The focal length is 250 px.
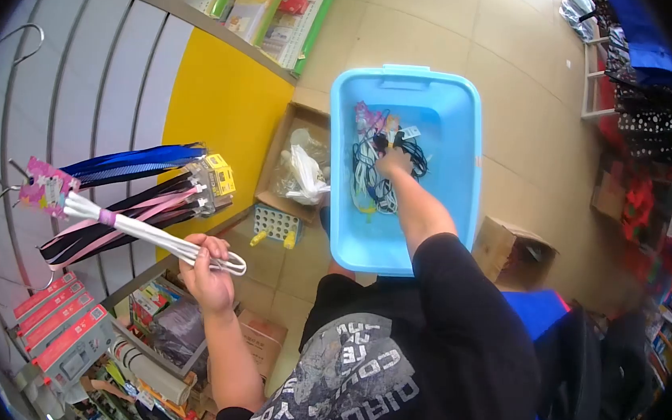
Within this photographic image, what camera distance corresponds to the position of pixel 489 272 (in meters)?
0.984

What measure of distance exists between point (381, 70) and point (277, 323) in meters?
1.711

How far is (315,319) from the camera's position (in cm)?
69.9

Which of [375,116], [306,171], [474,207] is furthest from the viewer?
[306,171]

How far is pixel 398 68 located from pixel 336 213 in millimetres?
362

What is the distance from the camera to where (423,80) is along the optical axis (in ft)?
1.566

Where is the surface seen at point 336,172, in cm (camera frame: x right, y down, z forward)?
(0.1, -8.4, 53.9)

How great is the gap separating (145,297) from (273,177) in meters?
1.632

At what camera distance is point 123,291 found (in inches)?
17.87

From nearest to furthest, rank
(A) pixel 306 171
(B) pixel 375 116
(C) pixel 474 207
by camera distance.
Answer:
(C) pixel 474 207
(B) pixel 375 116
(A) pixel 306 171

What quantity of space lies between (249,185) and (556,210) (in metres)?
2.756

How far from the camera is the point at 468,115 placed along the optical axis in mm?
482

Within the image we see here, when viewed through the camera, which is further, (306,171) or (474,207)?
(306,171)

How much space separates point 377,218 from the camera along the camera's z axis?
807 mm

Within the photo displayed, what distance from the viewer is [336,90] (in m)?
0.487

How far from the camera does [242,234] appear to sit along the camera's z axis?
1.469 meters

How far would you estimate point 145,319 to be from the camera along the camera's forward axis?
1.996 m

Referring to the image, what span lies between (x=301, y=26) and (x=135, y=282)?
123.5 centimetres

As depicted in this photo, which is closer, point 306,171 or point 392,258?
point 392,258

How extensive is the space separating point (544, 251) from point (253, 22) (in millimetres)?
1694

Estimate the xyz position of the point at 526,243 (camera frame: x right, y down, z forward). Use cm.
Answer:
(105.3, 18.0, 104.5)

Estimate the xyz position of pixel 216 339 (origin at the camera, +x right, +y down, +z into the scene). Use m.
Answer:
(-0.183, 0.198, 0.304)
